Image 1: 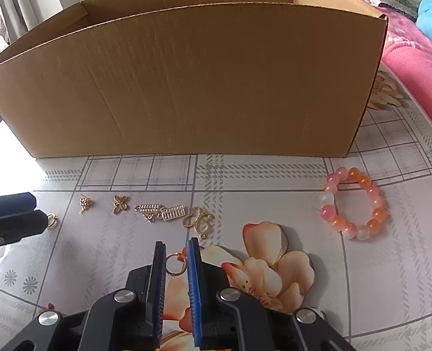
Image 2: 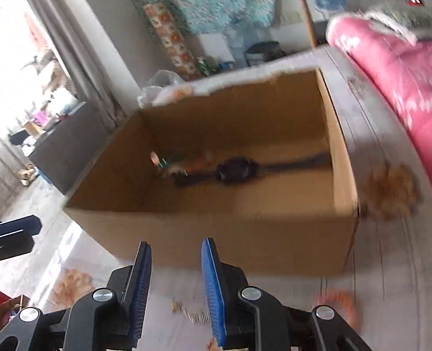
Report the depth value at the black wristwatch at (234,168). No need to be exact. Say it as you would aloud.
Thirty-five centimetres
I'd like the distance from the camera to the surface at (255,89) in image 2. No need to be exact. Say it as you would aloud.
Thirty-three centimetres
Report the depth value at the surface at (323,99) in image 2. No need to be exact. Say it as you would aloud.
Twenty-nine centimetres
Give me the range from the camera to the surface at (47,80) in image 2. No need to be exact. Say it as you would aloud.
One hundred sixty-three centimetres
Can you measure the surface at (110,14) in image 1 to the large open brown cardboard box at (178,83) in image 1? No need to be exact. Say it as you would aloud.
Twenty-five centimetres
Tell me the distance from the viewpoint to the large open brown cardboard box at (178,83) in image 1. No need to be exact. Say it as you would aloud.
Fourteen centimetres
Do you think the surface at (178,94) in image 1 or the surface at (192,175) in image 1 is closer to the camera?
The surface at (178,94) in image 1
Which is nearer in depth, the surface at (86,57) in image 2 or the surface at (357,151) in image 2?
The surface at (357,151) in image 2
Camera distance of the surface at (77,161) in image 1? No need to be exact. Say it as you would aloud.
Twenty centimetres
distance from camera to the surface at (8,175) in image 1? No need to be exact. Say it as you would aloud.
Twenty centimetres
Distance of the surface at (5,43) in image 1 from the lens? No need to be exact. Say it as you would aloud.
One hundred three centimetres
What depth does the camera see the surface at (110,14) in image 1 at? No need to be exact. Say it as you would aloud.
Twenty-eight centimetres
